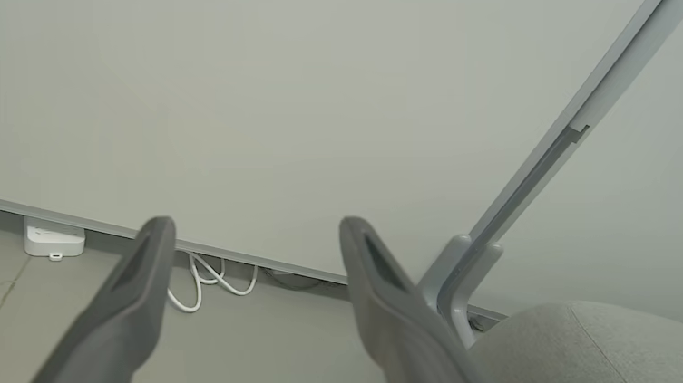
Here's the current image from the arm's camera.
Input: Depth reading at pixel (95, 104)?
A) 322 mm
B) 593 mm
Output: B
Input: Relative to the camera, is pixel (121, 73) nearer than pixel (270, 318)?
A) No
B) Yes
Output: B
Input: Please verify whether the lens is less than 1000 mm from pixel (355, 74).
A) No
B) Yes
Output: B
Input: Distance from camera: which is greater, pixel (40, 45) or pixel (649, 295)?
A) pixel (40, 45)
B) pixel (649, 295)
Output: B
